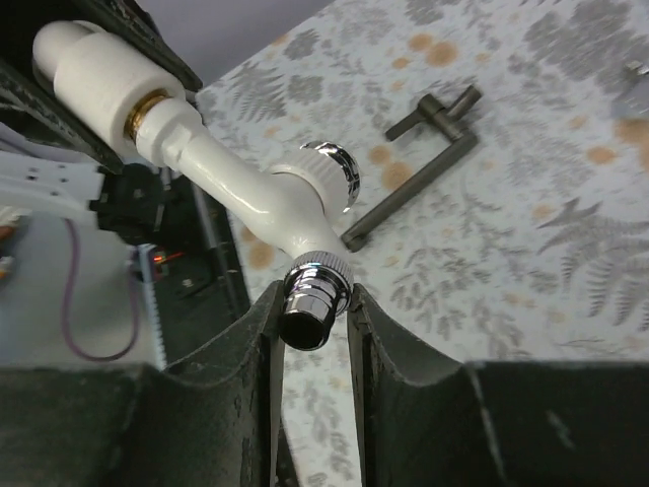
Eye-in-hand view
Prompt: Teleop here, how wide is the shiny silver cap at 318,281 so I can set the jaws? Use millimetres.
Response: About 20 mm

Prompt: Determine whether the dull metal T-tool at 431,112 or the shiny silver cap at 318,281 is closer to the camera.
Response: The shiny silver cap

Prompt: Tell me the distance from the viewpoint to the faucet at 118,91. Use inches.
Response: About 5.4 in

